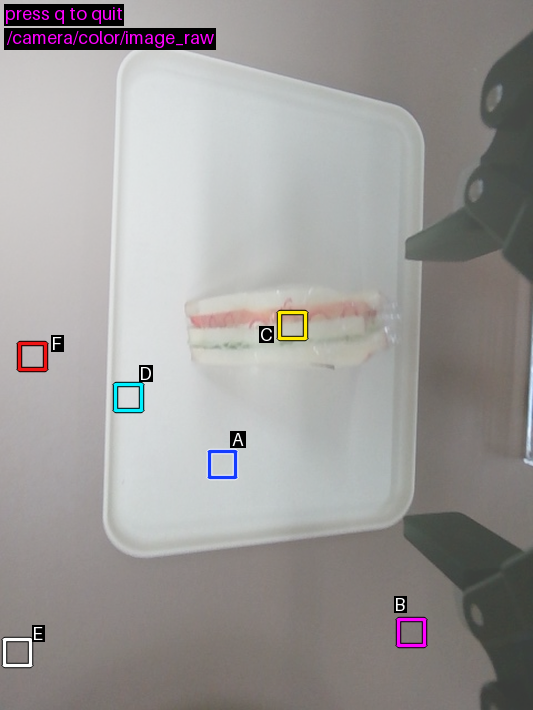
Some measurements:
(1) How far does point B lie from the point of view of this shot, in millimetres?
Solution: 408 millimeters
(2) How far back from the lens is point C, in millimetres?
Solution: 295 millimeters
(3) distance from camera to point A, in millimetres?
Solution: 343 millimeters
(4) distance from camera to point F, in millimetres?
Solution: 298 millimeters
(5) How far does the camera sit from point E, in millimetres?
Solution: 300 millimeters
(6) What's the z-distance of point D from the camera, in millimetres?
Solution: 318 millimeters
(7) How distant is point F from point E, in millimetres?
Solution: 207 millimeters
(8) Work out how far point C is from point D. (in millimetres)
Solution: 133 millimeters
